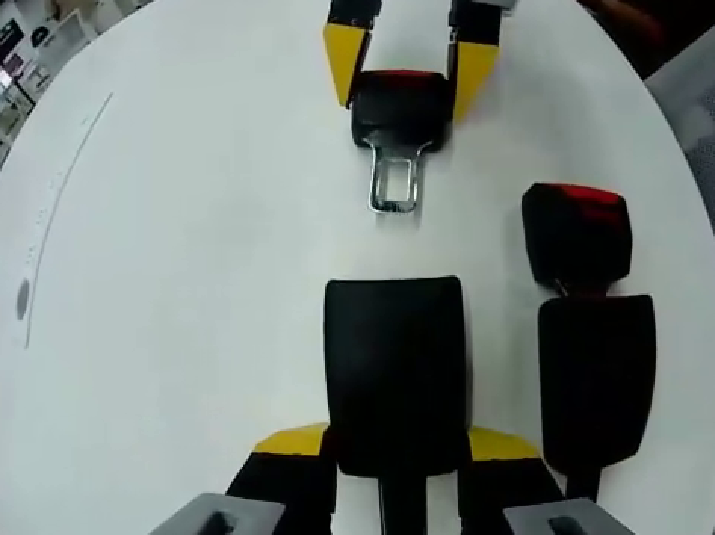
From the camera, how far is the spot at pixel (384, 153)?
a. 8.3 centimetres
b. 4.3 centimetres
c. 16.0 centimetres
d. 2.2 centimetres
c
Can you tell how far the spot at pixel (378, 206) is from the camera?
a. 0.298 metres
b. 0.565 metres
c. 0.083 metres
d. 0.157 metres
d
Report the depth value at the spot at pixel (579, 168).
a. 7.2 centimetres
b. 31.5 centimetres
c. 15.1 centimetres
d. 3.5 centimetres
c
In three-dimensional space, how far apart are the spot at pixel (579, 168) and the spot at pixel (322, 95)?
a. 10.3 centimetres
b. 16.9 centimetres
b
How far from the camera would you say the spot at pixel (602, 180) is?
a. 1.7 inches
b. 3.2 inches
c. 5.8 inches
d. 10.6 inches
c
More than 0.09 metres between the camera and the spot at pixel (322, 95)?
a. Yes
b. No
a
